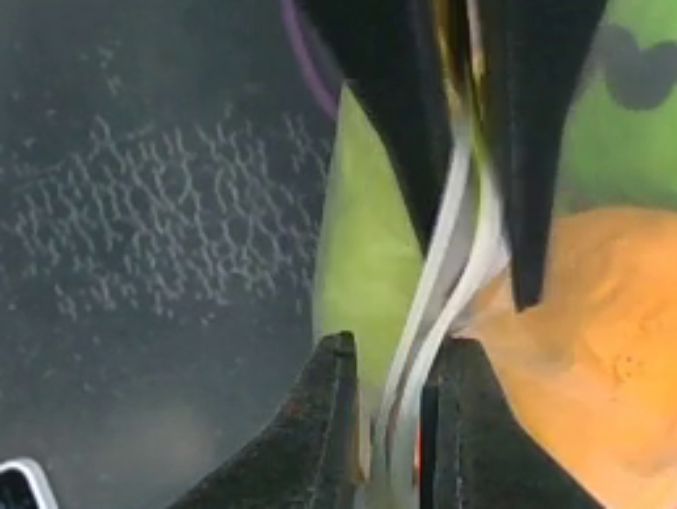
lens-to-spot at pixel (570, 56) distance: 12.0 centimeters
the spot at pixel (171, 331) z distance from camera: 60.1 centimeters
the spot at pixel (140, 98) camera depth: 60.0 centimeters
camera proximity the spot at pixel (22, 289) vs the spot at pixel (625, 386): the spot at pixel (625, 386)
line length the spot at pixel (108, 303) to the spot at pixel (22, 289): 6.3 centimeters
the spot at pixel (108, 303) depth value: 61.8 centimeters
